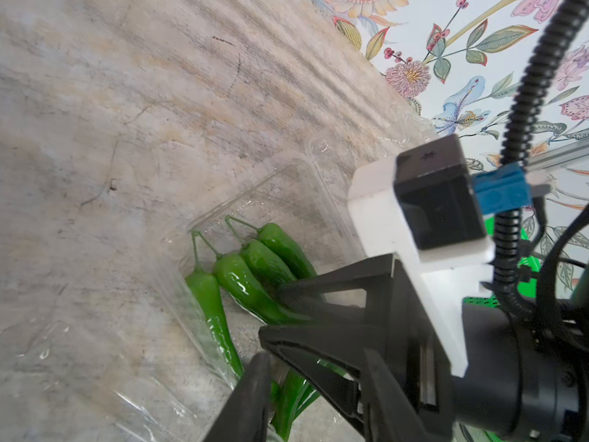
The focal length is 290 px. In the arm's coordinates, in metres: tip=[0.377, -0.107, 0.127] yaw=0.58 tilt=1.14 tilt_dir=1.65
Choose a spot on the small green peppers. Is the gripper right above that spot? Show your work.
Small green peppers: at (238, 278)
Where the gripper would land: (170, 364)
Error right in the picture: about 0.014 m
Error up in the picture: about 0.042 m
Picture right, in the arm's axes = (cos(yaw), sin(yaw)) = (cos(0.58), sin(0.58)) = (0.836, 0.548)
Picture up, in the arm's axes = (-sin(yaw), cos(yaw)) = (-0.548, 0.836)
Move = error right * picture right + error up * picture up = 0.014 * (0.836, 0.548) + 0.042 * (-0.548, 0.836) = (-0.011, 0.043) m
Goal = tip + move = (0.377, -0.107) + (-0.011, 0.043) = (0.366, -0.064) m
Distance to move = sqrt((-0.011)^2 + 0.043^2) = 0.044 m
Lined up (within 0.02 m)? 0.044 >= 0.02, so no
